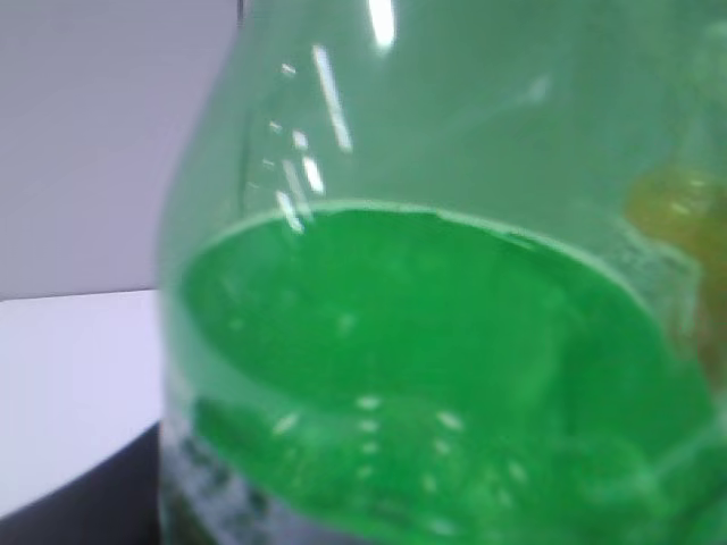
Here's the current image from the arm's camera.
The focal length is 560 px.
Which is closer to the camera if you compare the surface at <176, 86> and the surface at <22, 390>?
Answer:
The surface at <22, 390>
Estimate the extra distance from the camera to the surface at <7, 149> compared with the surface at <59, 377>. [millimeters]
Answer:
About 46 mm
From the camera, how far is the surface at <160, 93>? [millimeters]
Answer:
About 298 mm
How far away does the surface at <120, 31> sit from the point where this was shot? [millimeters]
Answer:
About 274 mm
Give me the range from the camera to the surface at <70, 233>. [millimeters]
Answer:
About 326 mm
